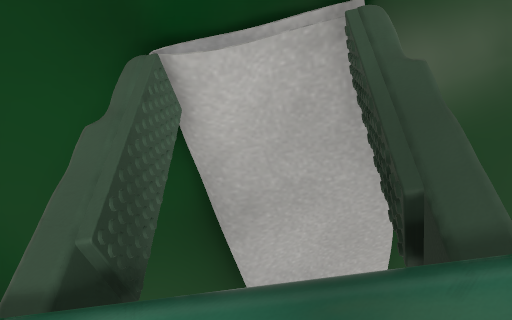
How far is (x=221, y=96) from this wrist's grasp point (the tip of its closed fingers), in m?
0.021

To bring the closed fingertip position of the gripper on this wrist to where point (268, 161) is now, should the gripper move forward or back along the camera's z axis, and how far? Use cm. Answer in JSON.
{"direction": "forward", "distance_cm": 3.6}

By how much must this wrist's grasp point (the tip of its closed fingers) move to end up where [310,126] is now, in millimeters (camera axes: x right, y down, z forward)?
(20, 22, 24)

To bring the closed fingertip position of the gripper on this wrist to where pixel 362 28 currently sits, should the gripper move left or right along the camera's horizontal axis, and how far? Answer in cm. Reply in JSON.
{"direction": "right", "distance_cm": 2.7}

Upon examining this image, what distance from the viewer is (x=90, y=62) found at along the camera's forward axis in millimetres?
152

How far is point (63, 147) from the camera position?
177 mm

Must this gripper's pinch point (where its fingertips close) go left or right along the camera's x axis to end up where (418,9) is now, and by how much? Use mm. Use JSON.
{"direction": "right", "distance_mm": 50}

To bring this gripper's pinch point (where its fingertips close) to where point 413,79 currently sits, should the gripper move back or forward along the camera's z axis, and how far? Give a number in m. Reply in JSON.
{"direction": "back", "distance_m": 0.050}

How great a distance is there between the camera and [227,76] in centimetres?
14.8

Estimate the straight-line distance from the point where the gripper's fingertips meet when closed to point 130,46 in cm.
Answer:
4.2

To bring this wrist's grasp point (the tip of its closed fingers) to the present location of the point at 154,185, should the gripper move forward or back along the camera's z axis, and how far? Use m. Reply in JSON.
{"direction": "back", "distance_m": 0.030}

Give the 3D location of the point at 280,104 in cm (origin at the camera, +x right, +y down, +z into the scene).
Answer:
(0.9, -2.0, 16.0)

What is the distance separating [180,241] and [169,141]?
0.328 ft

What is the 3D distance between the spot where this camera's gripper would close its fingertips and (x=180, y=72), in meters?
0.026

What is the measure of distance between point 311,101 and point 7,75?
0.349 ft

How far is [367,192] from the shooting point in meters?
0.189

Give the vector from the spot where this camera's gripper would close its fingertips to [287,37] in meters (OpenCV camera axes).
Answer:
(0.010, -0.004, -0.002)

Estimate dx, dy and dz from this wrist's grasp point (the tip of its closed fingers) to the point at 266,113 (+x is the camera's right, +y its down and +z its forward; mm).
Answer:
(4, 18, 20)

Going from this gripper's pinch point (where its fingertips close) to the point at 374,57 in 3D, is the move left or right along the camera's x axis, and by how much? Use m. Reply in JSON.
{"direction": "right", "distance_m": 0.027}

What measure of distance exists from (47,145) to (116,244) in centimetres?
10.5
